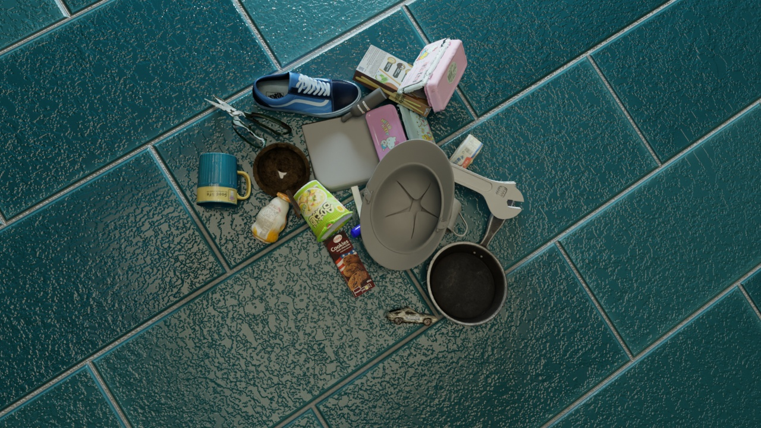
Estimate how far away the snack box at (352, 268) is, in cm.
119.9
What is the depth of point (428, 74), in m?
1.18
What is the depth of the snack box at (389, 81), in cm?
123.8
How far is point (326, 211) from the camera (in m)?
1.13
